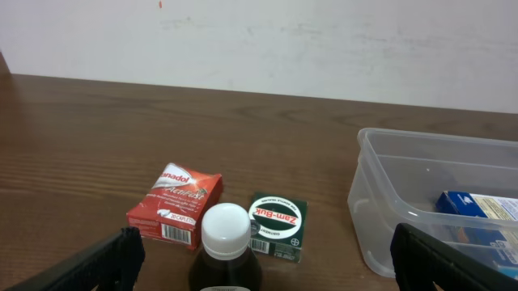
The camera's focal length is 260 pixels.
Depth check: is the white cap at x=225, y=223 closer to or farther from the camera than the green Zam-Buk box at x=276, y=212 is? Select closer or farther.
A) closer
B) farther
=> A
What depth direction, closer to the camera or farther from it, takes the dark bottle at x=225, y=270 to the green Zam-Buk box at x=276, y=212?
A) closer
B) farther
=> B
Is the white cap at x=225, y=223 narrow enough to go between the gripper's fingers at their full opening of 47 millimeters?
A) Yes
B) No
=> A
